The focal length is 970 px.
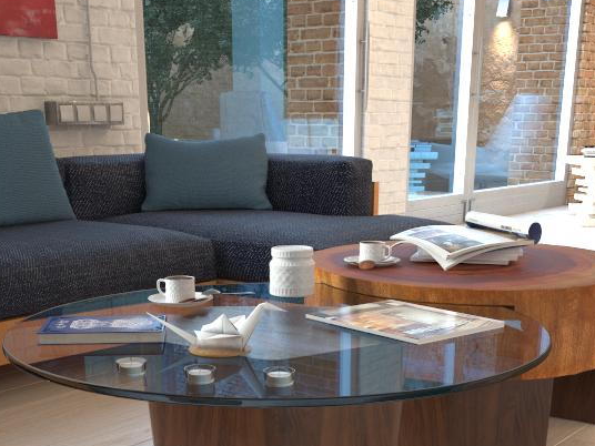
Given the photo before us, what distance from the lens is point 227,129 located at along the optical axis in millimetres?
5672

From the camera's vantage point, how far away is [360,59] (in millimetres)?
6571

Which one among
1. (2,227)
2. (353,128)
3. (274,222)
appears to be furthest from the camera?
(353,128)

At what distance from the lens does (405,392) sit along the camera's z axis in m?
1.48

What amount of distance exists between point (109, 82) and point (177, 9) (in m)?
0.69

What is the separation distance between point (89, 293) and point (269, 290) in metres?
0.94

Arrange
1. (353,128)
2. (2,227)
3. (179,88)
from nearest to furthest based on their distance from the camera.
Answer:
(2,227) < (179,88) < (353,128)

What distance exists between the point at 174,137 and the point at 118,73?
56 centimetres

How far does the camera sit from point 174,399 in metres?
1.46

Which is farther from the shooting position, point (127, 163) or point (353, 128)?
point (353, 128)

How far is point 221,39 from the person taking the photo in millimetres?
5606

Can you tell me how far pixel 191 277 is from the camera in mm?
2230

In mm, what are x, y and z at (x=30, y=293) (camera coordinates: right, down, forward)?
(-797, 205, 2930)

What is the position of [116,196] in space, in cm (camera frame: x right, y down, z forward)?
(-77, -10, 425)

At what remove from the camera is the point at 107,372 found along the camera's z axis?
62.8 inches

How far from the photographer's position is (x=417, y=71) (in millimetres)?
7277

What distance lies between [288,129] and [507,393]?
3.96 meters

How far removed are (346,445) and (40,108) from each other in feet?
10.2

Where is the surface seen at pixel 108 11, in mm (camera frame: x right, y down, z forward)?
(-866, -929, 4824)

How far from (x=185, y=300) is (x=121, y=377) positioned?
1.93 feet

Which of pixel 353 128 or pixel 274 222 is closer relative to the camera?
pixel 274 222

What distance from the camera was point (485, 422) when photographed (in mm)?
2315

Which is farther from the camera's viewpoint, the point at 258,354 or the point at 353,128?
the point at 353,128
